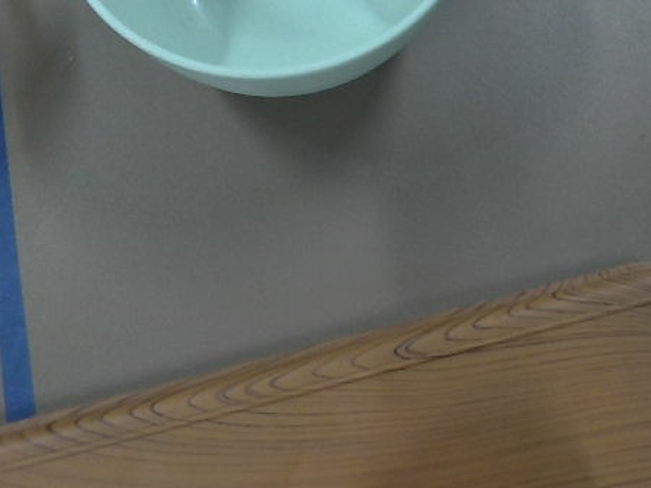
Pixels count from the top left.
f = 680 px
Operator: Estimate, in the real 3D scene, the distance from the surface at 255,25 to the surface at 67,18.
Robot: 3.0 inches.
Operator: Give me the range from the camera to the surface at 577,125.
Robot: 9.6 inches.
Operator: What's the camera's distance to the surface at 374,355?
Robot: 8.7 inches.
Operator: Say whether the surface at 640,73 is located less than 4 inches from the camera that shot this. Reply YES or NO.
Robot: NO.
